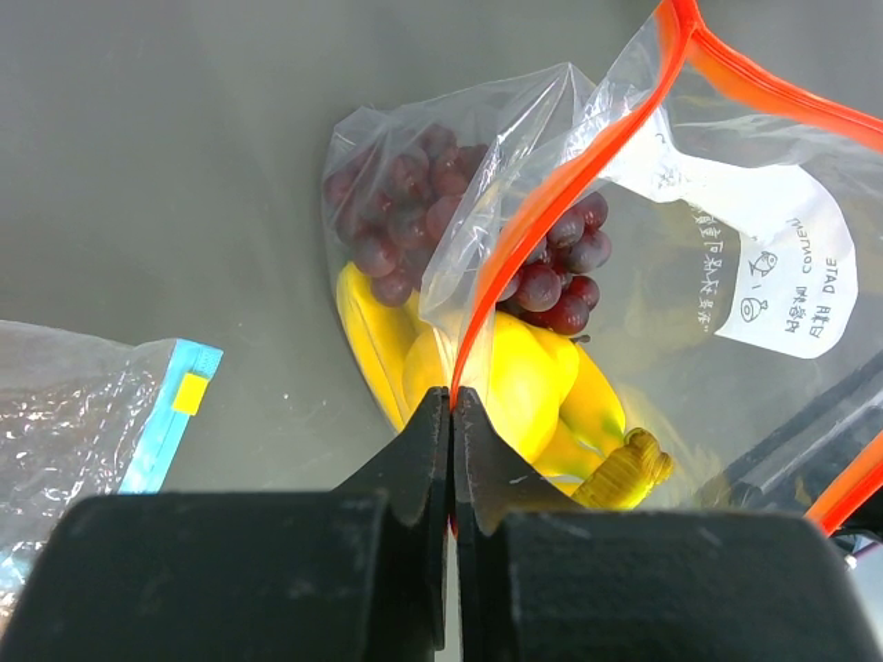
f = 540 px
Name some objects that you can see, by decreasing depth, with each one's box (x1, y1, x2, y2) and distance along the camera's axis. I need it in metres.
yellow banana: [559, 345, 625, 457]; 0.273 m
yellow banana: [337, 262, 417, 432]; 0.268 m
red grape bunch: [323, 124, 611, 335]; 0.265 m
yellow banana: [403, 291, 432, 337]; 0.264 m
yellow banana: [533, 418, 604, 480]; 0.263 m
yellow lemon: [403, 313, 560, 462]; 0.238 m
clear blue-zipper plastic bag: [0, 321, 222, 633]; 0.190 m

